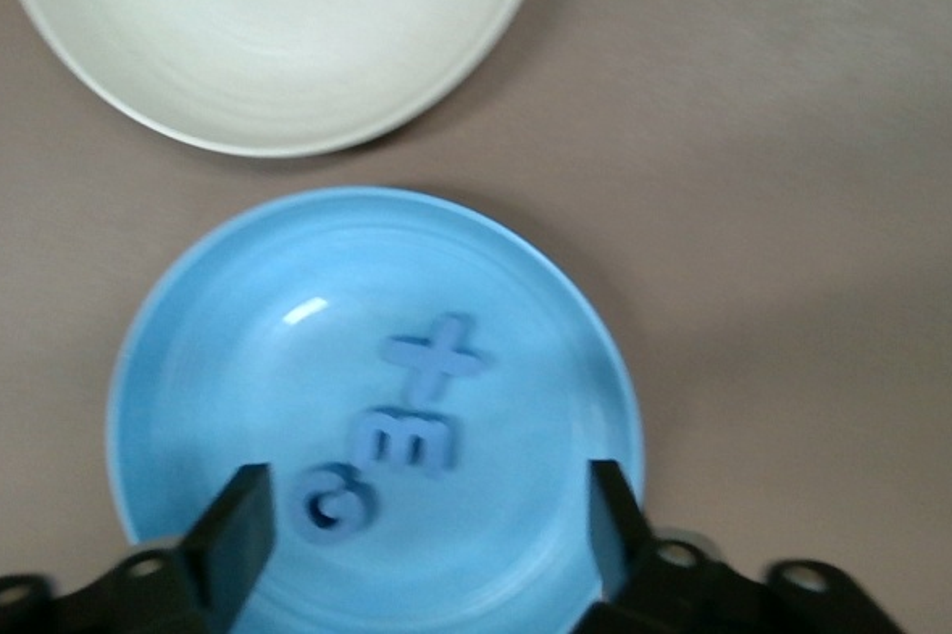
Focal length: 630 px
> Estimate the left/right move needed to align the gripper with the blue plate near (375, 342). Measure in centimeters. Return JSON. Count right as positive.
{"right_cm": -2.8}
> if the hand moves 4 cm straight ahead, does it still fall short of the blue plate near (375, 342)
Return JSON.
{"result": true}
